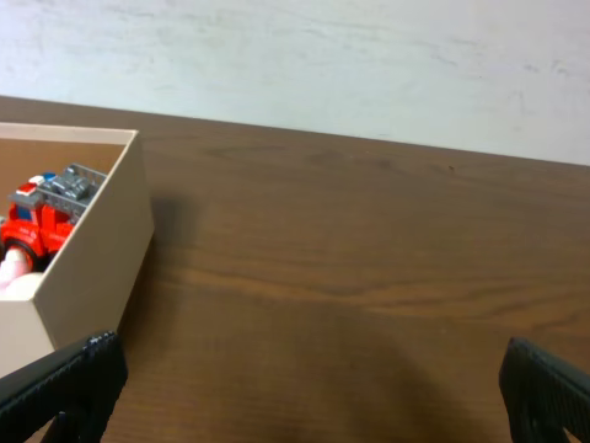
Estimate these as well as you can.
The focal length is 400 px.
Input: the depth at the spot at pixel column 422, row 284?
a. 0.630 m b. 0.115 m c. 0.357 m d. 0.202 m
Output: c
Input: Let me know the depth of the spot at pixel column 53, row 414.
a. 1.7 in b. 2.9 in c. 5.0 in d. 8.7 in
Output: b
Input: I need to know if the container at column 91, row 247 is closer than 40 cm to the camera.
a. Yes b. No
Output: a
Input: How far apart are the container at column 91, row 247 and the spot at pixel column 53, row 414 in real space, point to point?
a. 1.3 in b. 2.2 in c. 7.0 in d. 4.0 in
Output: c
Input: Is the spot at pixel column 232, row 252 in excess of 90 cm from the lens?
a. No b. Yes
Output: a
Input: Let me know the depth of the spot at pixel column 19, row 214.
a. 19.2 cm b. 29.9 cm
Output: b
